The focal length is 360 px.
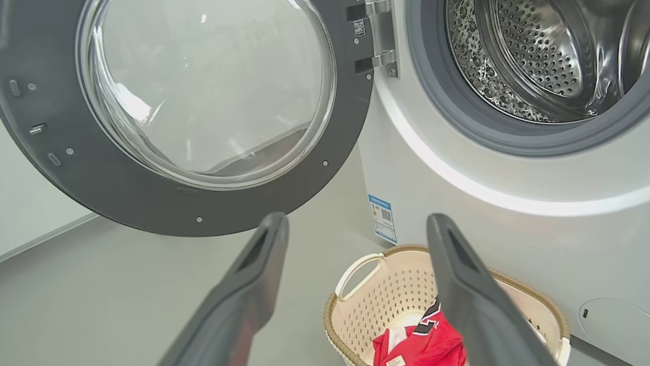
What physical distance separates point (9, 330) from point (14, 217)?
0.411 metres

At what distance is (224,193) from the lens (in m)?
0.521

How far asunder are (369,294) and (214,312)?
1.744 ft

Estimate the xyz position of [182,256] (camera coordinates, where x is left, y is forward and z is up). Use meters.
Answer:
(0.399, 0.970, -0.200)

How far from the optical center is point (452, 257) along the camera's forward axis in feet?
0.310

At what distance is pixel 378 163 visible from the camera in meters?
0.697

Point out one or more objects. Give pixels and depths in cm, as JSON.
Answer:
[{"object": "clothes", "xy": [423, 359], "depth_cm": 46.4}, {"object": "cream basket", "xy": [351, 307], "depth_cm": 54.8}, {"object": "washing machine door", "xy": [170, 76], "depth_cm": 41.5}]

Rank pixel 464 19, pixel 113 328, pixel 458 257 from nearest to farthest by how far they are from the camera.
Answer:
pixel 458 257
pixel 464 19
pixel 113 328

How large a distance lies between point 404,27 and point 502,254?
384 millimetres

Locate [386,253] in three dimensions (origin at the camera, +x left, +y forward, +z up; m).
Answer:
(-0.101, 0.586, -0.117)

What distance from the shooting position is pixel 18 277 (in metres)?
1.088

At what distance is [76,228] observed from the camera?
132.9 cm

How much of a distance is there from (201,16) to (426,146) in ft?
1.244

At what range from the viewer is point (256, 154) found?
49.1cm

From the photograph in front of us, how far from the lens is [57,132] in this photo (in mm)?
416

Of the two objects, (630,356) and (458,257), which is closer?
(458,257)

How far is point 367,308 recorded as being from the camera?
1.888ft
